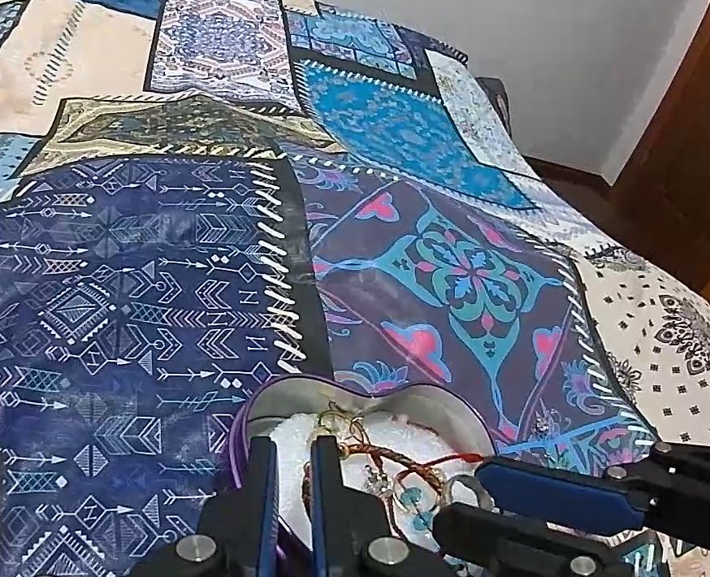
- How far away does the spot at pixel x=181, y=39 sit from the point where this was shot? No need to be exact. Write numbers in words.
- Five hundred thirty-one millimetres.
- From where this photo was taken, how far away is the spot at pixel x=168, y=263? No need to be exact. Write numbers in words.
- Two hundred sixteen millimetres.
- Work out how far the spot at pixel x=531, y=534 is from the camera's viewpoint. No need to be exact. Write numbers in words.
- One hundred twenty millimetres.
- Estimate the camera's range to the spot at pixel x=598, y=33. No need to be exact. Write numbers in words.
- One thousand five hundred eighty-nine millimetres.
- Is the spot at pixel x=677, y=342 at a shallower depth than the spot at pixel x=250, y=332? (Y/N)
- N.
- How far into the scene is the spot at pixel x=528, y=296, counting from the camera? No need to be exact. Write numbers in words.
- Two hundred ninety-three millimetres.
